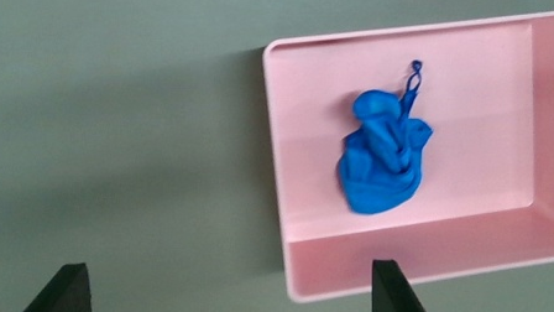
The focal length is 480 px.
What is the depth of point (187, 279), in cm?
53.1
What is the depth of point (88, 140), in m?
0.496
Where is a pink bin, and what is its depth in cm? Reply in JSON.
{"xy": [513, 100], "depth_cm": 53.5}
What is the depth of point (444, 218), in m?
0.551
